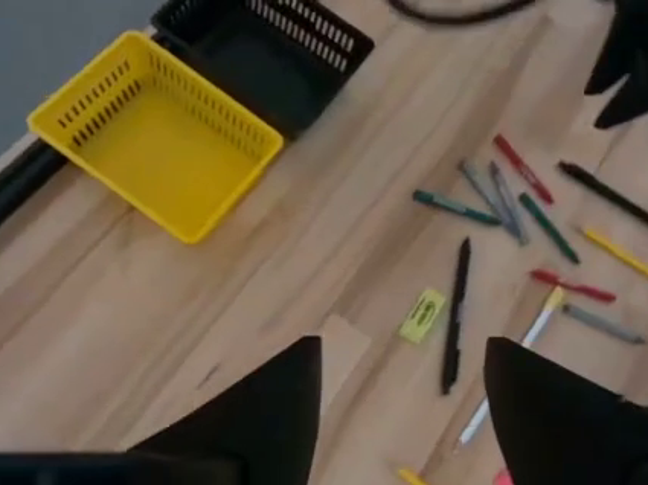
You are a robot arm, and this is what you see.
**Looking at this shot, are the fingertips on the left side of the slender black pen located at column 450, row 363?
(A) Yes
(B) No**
A

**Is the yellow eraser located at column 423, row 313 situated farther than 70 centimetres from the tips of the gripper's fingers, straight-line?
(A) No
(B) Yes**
A

